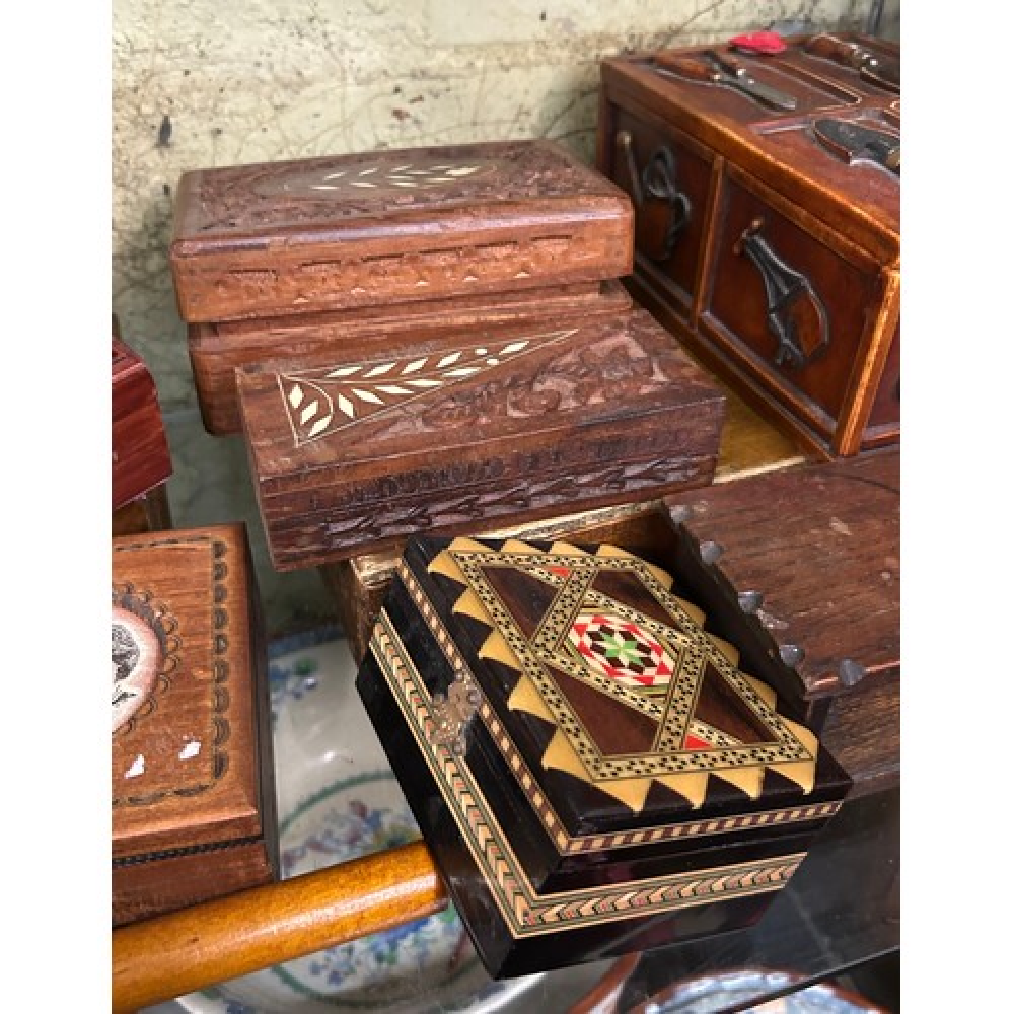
Query: What's the camera's distance to point x=252, y=351?
Result: 51.2 centimeters.
Query: Find the depth of the carved wooden box @ x=473, y=432.
Result: 46.8 centimeters.
Query: Quick one: depth of point x=447, y=88?
Result: 59.3 centimeters.
Query: Point x=489, y=384: more than 20 centimeters from the lens or not?
Result: Yes.
Query: Estimate the distance between the camera and point x=364, y=187.
Result: 53.1 centimeters.
